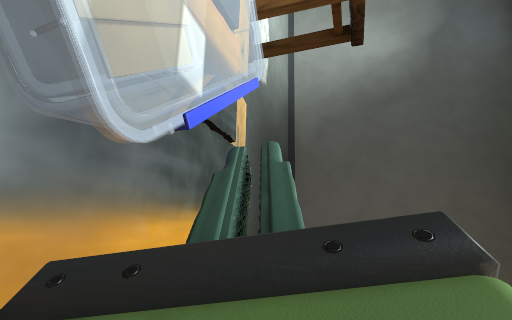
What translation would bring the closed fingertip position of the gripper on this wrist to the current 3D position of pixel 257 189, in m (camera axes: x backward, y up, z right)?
(-2.658, -0.299, 0.015)

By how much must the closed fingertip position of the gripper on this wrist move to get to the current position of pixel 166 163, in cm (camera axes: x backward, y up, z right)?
(-8.7, -0.3, -8.8)

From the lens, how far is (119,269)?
0.237ft

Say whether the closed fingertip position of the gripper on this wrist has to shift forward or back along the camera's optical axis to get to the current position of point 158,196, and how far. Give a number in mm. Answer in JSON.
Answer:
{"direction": "forward", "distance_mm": 74}

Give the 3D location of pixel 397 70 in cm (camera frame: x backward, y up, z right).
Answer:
(-404.2, 129.3, 204.4)

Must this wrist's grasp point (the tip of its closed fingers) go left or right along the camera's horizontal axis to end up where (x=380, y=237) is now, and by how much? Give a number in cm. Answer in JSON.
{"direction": "right", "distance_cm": 2.9}

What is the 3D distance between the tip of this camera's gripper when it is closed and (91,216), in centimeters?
12.0

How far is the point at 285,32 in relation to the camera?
14.876ft

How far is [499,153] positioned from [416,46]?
5.888ft

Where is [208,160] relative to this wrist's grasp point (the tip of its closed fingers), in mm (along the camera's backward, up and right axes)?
(-167, 0, -60)

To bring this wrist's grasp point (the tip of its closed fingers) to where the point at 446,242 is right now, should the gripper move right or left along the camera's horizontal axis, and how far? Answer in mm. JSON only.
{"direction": "right", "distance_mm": 41}

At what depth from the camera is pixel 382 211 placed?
372.5 centimetres

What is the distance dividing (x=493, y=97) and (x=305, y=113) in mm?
2399

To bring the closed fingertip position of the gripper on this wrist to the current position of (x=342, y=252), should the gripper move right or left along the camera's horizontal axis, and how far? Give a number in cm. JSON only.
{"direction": "right", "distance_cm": 1.9}

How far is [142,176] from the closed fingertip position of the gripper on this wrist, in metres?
0.113

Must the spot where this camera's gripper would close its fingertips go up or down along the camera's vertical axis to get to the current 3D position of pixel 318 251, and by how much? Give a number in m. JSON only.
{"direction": "down", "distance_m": 0.021}

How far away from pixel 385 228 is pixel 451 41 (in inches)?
194.88

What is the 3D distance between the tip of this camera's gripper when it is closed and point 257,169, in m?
2.689

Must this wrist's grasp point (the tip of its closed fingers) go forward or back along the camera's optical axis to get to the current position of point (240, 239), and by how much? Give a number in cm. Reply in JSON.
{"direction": "back", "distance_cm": 11.1}

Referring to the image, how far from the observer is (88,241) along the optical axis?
0.189 meters
